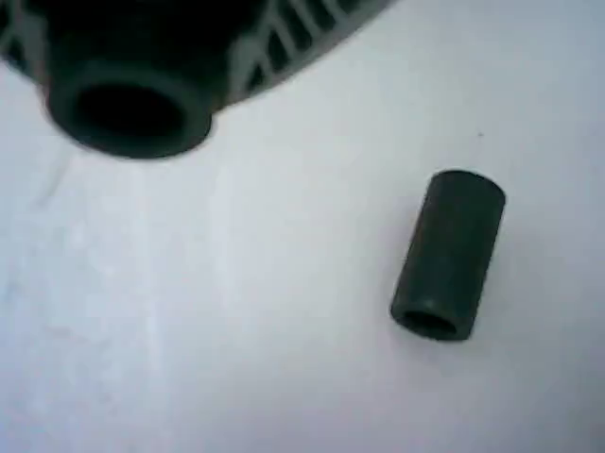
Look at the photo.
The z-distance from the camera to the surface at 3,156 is 246 mm.
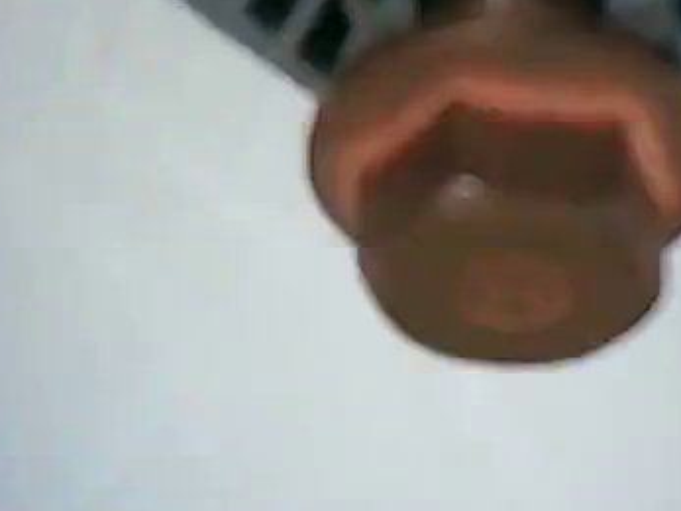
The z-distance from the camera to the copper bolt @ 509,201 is 59 mm.
